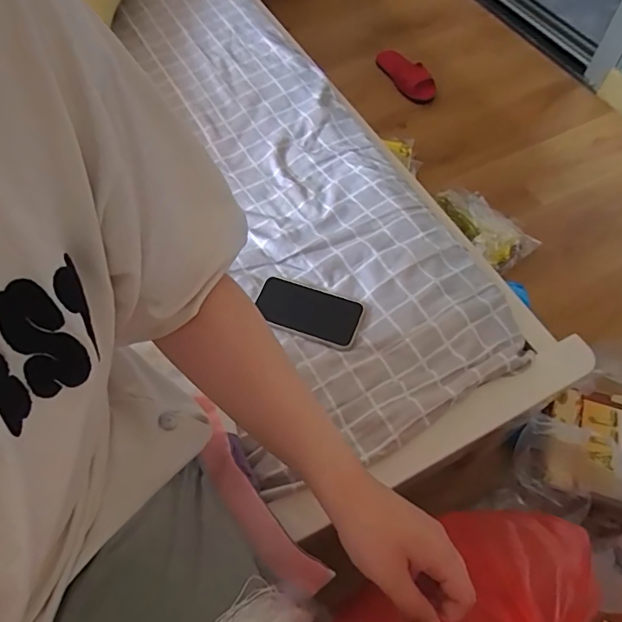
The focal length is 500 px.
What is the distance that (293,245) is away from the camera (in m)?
0.717

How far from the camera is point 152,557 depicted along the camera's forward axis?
0.409 m

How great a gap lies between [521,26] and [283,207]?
150.4cm

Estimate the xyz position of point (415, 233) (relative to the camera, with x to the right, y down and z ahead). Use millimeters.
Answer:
(154, -114, 732)

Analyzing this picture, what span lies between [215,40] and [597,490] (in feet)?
3.534

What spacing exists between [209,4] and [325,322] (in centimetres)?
79.6

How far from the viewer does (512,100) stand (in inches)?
59.59

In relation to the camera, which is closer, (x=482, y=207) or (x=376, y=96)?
(x=482, y=207)

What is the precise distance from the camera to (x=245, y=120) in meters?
0.871

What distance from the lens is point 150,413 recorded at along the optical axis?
46.8 centimetres

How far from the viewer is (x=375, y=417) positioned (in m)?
0.575

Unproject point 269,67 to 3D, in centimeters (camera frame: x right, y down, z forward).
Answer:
(-7.8, -46.4, 94.6)

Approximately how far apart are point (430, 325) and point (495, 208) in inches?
30.54

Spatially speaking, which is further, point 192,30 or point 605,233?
point 605,233

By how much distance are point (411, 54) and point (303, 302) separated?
136.5 centimetres

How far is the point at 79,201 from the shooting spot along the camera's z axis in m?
0.247

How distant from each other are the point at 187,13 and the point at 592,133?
1124mm

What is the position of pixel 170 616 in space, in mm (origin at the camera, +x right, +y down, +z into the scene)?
(-111, 241, 392)

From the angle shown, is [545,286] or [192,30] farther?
[545,286]

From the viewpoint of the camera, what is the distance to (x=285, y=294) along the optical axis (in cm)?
69.4

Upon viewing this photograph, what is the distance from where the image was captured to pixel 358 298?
0.684m

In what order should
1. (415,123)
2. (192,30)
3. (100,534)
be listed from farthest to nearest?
1. (415,123)
2. (192,30)
3. (100,534)

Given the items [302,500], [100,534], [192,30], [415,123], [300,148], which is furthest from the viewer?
[415,123]
